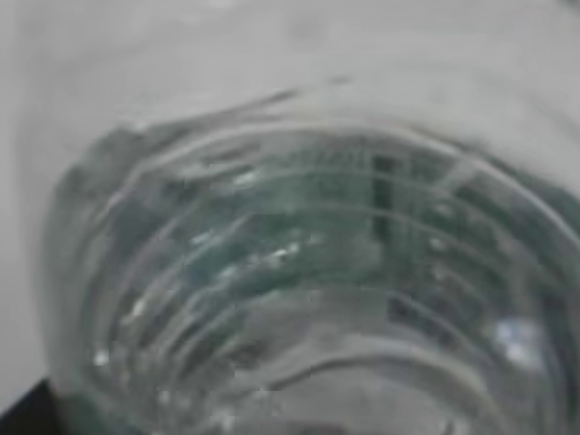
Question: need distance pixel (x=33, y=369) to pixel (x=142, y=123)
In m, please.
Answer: 0.100

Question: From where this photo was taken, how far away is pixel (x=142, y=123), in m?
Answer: 0.256

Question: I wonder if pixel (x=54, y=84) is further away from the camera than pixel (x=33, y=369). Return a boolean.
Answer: true

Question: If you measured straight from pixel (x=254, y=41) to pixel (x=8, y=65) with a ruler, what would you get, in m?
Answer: 0.093

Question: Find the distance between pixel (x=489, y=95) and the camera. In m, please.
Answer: 0.292

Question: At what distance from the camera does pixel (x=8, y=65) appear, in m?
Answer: 0.282

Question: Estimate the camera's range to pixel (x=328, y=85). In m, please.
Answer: 0.287

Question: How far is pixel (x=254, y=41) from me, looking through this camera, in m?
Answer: 0.308

